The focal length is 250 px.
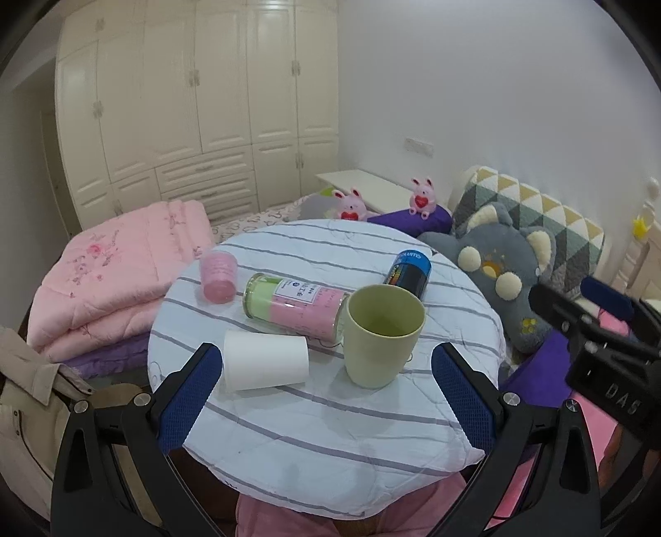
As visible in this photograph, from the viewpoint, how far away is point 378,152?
1.679 m

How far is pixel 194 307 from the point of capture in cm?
37.2

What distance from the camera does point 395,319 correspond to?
0.894ft

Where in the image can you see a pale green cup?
(382, 335)

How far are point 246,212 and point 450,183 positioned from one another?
5.208 feet

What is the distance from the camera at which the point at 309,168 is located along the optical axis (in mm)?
2102

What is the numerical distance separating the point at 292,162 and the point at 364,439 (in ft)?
6.968

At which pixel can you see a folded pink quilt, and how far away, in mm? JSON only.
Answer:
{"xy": [112, 273], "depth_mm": 703}

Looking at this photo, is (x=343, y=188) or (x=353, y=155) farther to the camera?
(x=353, y=155)

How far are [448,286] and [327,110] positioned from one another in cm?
204.3

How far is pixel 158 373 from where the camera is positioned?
10.64 inches

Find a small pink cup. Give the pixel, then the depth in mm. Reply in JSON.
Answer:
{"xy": [218, 277], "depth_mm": 364}

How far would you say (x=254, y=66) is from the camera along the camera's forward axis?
1405 mm

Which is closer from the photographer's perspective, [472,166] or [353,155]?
[472,166]

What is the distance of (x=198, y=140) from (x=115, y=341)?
1.539m

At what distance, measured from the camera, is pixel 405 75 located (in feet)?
3.818

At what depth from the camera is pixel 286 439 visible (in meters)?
0.213

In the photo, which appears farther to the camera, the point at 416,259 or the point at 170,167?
the point at 170,167

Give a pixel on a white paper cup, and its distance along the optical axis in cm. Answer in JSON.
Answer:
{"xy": [267, 366], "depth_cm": 24.0}

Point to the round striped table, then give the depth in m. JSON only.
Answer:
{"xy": [331, 417], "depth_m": 0.236}

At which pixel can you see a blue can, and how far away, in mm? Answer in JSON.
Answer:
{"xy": [407, 273], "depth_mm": 343}

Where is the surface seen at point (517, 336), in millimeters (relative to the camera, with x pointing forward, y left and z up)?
(593, -584, -198)

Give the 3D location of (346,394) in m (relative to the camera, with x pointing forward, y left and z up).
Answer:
(0.260, -0.024, -0.136)
